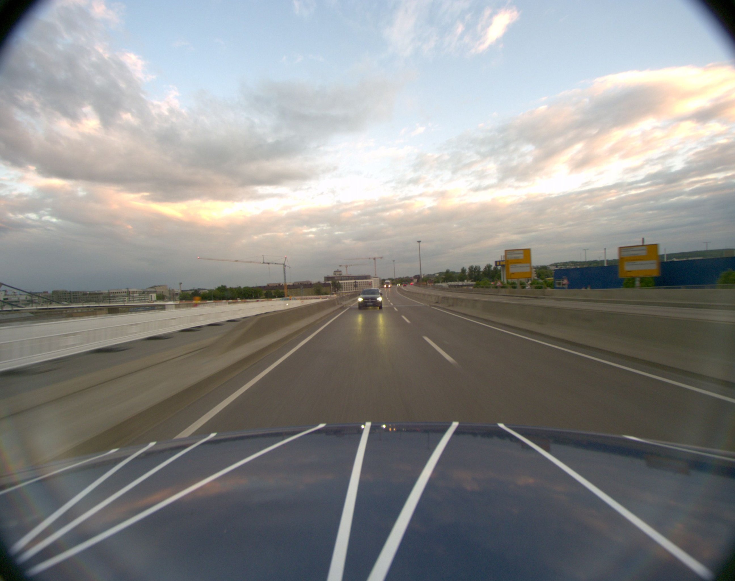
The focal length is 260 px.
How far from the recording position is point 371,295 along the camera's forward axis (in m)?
21.4

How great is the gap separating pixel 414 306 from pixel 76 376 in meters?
19.2

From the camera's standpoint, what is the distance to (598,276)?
203ft

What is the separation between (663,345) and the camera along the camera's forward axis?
5.03 m

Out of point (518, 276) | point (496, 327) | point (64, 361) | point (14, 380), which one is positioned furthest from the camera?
point (518, 276)

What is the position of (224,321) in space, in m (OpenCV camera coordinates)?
(-8.60, 1.69, 15.35)

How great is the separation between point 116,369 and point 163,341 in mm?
3897

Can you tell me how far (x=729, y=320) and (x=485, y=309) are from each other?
25.0 ft

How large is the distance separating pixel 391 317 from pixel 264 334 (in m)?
8.29

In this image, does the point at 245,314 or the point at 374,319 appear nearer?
the point at 374,319

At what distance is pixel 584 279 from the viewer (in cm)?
6576

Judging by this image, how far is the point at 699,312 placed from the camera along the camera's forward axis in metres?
11.2

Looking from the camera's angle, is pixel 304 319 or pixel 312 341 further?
pixel 304 319

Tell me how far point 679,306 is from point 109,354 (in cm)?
2287

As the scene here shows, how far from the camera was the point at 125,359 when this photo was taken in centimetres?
739

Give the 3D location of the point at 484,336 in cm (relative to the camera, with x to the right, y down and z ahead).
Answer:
(387, 143, 863)

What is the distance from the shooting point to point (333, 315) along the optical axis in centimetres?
1620

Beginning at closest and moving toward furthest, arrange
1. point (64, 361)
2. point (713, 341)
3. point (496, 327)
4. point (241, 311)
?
point (713, 341) → point (64, 361) → point (496, 327) → point (241, 311)

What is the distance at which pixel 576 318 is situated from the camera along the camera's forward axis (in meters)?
7.31

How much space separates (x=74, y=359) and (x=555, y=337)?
13.4 meters

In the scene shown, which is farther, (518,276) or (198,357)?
(518,276)

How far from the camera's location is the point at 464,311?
50.4 feet

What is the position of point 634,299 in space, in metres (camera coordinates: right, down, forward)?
(15.40, 0.33, 14.95)
